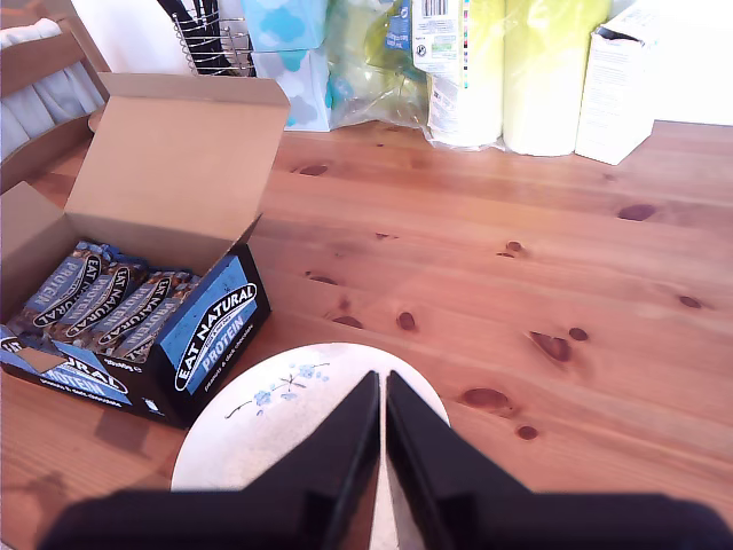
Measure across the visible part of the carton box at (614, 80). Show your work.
True span ≈ 8.0 cm
Opposite edges: (585, 76), (653, 86)
Apparent span = √((653 - 585)² + (86 - 76)²) = 69 px
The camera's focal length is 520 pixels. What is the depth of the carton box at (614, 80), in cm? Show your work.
Depth = focal length · true span / apparent span = 520 · 8.0 / 69 = 60.3 cm
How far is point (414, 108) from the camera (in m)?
0.742
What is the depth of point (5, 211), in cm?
50.7
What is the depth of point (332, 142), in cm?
77.6
